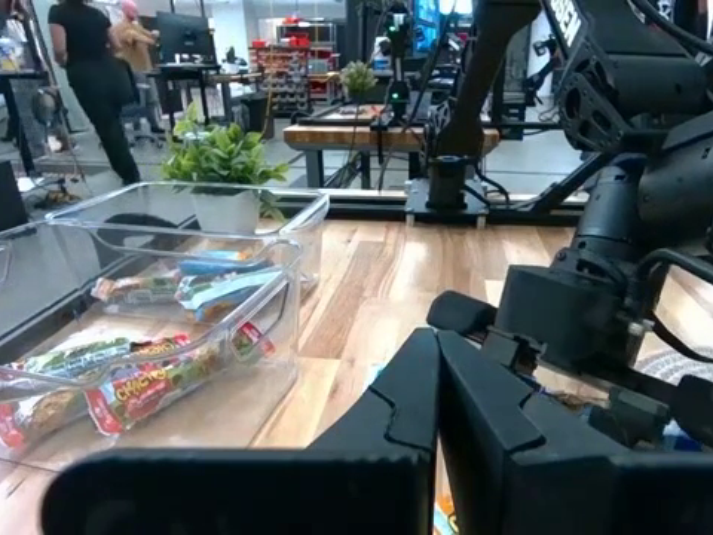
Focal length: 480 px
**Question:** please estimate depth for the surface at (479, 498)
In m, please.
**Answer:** It's roughly 0.070 meters from the lens.

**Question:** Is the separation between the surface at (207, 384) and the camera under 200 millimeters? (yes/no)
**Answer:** no

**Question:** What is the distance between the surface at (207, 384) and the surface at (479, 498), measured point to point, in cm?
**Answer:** The distance is about 34.1 centimeters.

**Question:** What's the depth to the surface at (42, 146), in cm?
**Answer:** It's roughly 407.1 centimeters from the lens.

